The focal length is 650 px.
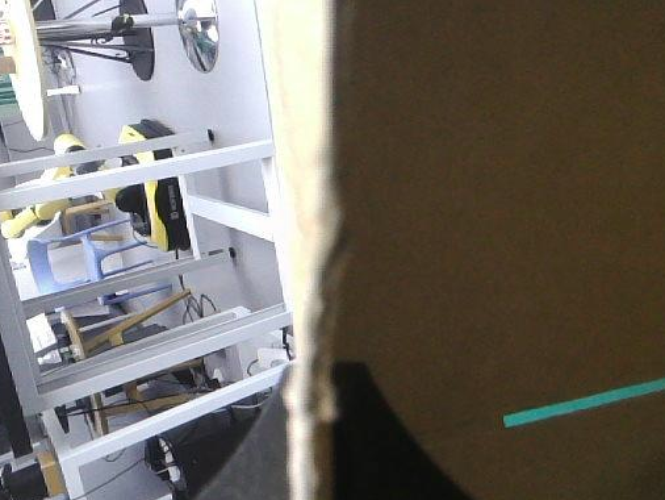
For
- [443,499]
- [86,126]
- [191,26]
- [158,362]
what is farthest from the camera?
[86,126]

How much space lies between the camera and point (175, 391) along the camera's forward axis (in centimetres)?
352.7

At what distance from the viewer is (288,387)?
0.343 feet

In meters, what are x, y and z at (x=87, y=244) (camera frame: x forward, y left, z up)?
(3.994, 1.510, 0.037)

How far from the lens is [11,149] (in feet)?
13.721

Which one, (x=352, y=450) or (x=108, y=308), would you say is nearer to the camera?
(x=352, y=450)

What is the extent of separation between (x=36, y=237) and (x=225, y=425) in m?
2.094

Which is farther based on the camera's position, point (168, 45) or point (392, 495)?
point (168, 45)

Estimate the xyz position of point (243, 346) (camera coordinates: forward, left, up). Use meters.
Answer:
(2.842, 0.388, -0.423)

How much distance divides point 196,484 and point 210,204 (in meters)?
1.255

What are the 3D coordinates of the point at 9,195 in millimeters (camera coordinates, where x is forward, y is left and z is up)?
(1685, 838, 142)

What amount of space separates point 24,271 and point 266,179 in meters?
2.223

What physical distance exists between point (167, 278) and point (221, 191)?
81.3 centimetres

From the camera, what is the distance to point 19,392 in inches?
73.49

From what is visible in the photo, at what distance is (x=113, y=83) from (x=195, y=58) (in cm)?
141.5

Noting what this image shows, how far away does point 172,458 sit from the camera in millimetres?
2303

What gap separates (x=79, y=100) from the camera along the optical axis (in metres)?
4.934

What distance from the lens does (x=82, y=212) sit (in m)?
4.053

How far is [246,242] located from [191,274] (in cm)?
90.3

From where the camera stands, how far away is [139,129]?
3.586 meters

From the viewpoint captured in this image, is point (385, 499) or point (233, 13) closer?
point (385, 499)

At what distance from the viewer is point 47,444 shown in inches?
80.01

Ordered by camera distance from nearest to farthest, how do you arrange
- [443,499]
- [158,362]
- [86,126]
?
[443,499] < [158,362] < [86,126]
